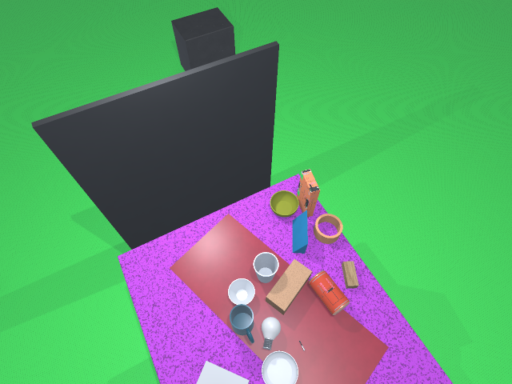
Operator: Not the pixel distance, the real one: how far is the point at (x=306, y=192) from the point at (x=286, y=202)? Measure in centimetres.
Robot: 14.4
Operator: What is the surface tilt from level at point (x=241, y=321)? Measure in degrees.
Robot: 0
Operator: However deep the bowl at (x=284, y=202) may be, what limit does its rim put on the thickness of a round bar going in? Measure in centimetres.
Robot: 9.6
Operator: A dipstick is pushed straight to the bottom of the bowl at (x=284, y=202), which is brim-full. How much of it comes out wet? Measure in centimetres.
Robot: 3.8
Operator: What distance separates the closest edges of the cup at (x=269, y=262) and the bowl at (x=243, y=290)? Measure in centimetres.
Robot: 2.7
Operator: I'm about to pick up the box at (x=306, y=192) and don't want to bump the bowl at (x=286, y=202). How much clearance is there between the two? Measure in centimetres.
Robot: 0.9
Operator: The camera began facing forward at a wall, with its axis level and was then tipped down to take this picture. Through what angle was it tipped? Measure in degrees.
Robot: 58
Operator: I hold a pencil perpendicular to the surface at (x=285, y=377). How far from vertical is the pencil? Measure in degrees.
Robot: 0
